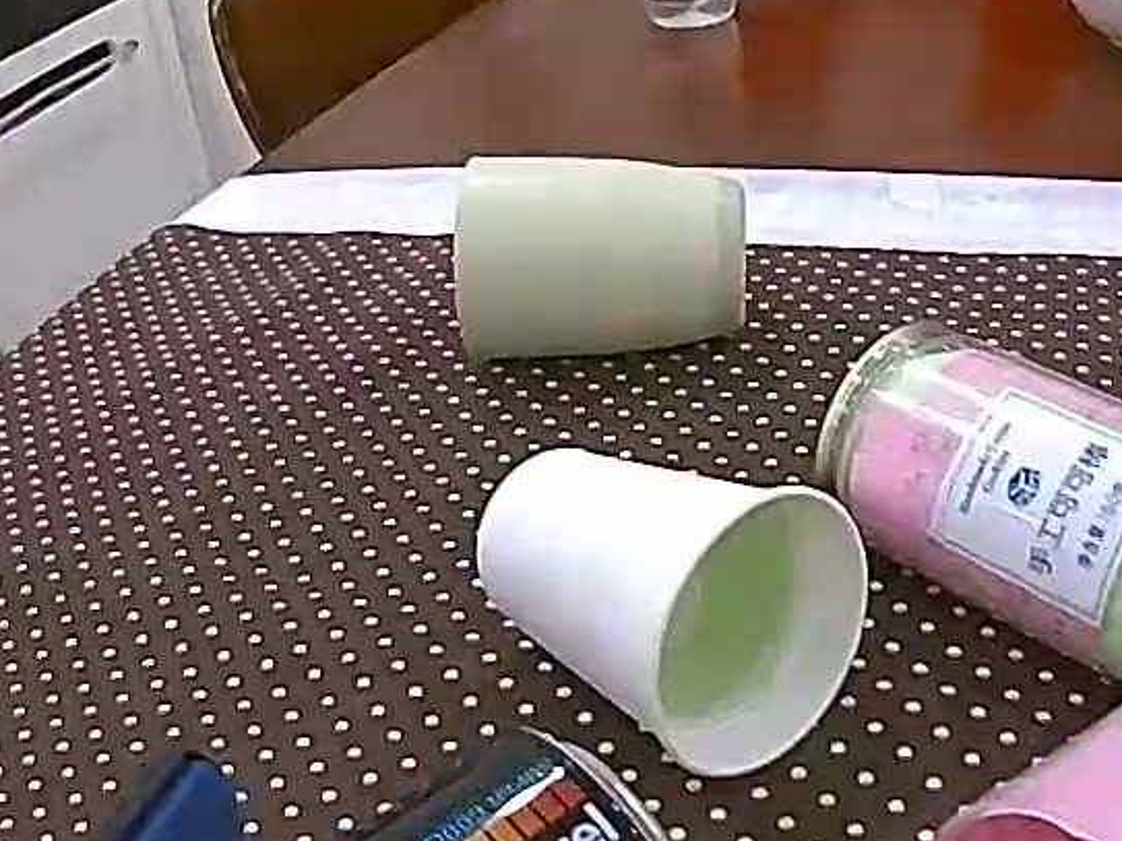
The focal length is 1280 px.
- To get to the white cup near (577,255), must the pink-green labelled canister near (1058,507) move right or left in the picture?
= left
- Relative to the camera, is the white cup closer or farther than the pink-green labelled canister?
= farther
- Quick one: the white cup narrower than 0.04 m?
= nope
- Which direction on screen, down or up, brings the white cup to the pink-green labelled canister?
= down
